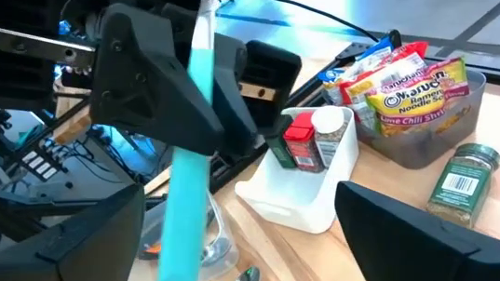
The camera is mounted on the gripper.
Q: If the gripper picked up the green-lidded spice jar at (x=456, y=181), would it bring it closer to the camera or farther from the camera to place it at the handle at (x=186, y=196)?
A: closer
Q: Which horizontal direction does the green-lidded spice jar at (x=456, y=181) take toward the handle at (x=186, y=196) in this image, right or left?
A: left
